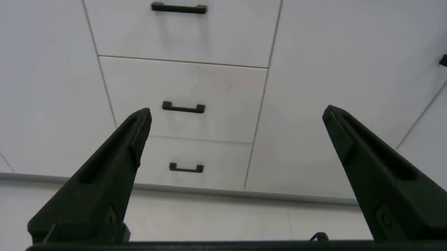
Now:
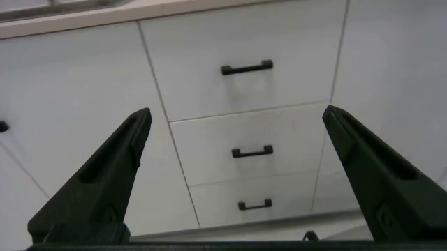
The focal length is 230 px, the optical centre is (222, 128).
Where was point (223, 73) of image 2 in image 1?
[152, 8]
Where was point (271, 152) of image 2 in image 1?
[202, 111]
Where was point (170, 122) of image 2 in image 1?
[100, 56]
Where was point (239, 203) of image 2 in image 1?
[171, 164]
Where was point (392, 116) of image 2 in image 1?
[332, 102]
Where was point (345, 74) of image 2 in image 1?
[284, 42]
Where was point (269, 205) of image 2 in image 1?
[200, 171]
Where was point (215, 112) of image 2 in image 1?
[147, 54]
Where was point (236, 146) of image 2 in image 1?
[168, 99]
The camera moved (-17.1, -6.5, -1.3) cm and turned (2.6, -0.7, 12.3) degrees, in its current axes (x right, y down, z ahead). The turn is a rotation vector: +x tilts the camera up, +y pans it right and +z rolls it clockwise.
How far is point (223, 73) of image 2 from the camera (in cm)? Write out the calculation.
Same point in image 1: (152, 8)
Lens distortion: small
With the camera's turn undone = (152, 8) rotated by (-2.6, 0.7, -12.3) degrees = (134, 38)
Parallax in x = 134 - 223 = -89 px
Pixels from centre = 134 - 222 = -88 px
Depth = (focal length * move right - pixels from centre * move ahead) / parallax = (230 * (-17.1) - (-88) * (-1.3)) / (-89) = (-3933 - 114.4) / (-89) = -4047.4 / (-89) = 45.5 cm
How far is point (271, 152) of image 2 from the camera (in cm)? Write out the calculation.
Same point in image 1: (202, 111)
Lens distortion: small
With the camera's turn undone = (202, 111) rotated by (-2.6, 0.7, -12.3) degrees = (203, 126)
Parallax in x = 203 - 271 = -68 px
Pixels from centre = 203 - 222 = -19 px
Depth = (focal length * move right - pixels from centre * move ahead) / parallax = (230 * (-17.1) - (-19) * (-1.3)) / (-68) = (-3933 - 24.7) / (-68) = -3957.7 / (-68) = 58.2 cm
